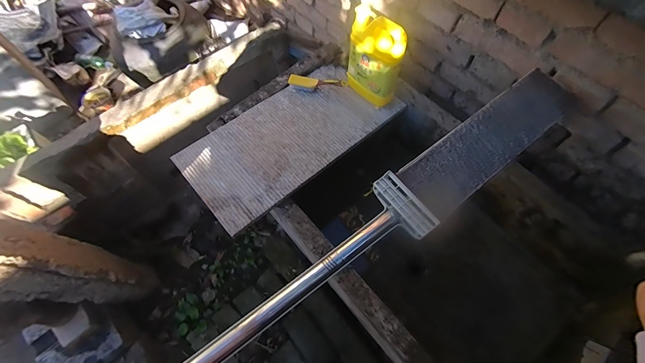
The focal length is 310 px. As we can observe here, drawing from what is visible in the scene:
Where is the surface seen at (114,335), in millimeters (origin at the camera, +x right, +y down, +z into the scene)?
(-746, 555, 1127)

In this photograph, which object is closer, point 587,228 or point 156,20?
point 587,228

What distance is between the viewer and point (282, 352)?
124.7 centimetres

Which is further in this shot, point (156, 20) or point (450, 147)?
point (156, 20)

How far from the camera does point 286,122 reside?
84.2cm

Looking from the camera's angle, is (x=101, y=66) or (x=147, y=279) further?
(x=101, y=66)

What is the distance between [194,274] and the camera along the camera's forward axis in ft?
4.684

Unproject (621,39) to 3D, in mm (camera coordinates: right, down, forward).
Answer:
(526, -250, 552)

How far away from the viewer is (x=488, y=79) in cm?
78.8

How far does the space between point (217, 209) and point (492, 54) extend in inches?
29.38

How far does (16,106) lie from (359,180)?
5.350ft

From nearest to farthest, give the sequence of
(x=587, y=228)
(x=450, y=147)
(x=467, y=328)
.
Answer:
(x=450, y=147), (x=587, y=228), (x=467, y=328)

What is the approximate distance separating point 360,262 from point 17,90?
5.434ft

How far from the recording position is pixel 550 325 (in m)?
0.744

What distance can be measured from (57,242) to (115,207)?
1.329ft

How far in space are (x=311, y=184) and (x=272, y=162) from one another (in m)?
0.314

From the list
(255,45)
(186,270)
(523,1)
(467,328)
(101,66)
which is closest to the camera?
(523,1)

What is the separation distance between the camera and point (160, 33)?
131.5 centimetres

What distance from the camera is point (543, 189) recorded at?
2.346 feet

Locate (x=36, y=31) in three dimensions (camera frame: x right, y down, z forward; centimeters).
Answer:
(-157.6, -82.9, 173.1)

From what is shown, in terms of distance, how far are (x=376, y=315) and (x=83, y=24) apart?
2.118m

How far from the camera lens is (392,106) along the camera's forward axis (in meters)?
0.881

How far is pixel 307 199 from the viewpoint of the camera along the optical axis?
1.077 meters
